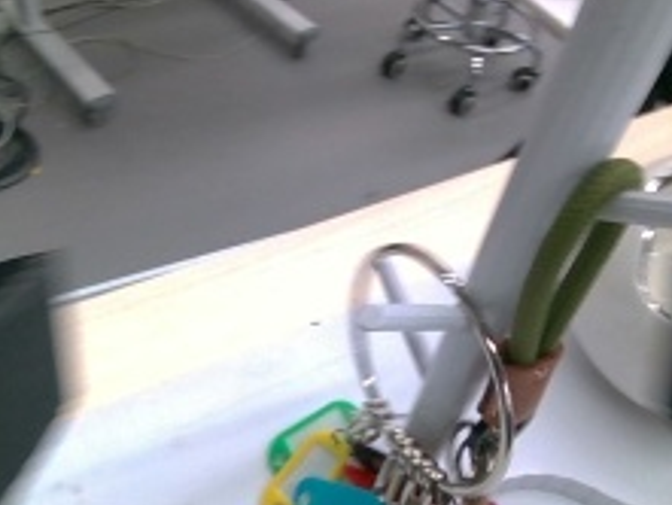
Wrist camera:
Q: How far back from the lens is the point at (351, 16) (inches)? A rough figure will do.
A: 75 inches.
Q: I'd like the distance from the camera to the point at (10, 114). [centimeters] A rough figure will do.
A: 140 centimeters.
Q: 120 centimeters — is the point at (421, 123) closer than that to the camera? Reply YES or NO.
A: NO.
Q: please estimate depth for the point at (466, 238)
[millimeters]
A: 448 millimeters.
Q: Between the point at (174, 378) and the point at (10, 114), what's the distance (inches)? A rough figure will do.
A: 51 inches.
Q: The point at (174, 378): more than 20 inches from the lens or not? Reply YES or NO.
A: NO.
